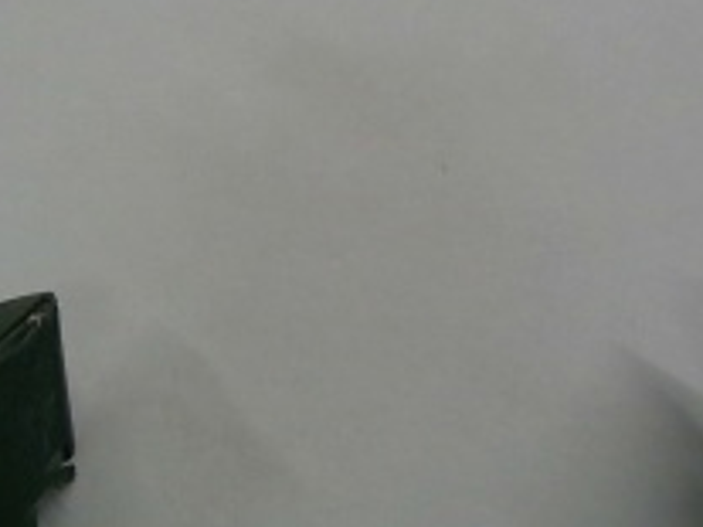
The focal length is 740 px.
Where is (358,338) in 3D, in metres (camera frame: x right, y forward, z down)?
(0.001, 0.109, 0.011)

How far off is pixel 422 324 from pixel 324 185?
29 millimetres

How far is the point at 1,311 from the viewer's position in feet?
0.261

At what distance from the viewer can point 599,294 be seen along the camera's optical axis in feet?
0.379

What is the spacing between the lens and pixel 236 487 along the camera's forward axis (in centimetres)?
9.8

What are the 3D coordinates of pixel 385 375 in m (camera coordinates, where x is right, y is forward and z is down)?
(0.005, 0.107, 0.016)

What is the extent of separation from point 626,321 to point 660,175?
0.097 feet

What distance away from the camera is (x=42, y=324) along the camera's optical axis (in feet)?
0.260

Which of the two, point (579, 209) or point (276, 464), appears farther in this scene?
point (579, 209)

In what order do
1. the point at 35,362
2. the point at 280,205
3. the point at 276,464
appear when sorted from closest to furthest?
1. the point at 35,362
2. the point at 276,464
3. the point at 280,205

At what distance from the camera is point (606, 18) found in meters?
0.146

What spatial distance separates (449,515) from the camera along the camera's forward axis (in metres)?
0.098

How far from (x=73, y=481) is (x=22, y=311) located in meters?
0.030

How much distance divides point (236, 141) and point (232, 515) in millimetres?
62

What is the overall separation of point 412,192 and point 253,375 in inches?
1.60

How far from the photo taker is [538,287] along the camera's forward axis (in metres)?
0.116

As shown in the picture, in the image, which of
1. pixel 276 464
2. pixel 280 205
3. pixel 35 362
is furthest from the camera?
pixel 280 205

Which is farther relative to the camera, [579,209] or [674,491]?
[579,209]

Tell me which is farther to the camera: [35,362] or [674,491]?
[674,491]

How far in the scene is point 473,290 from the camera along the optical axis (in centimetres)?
11.4

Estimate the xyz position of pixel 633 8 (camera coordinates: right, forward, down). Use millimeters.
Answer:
(55, 147, -50)

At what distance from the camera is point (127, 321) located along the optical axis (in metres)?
0.109

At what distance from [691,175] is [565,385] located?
47 millimetres
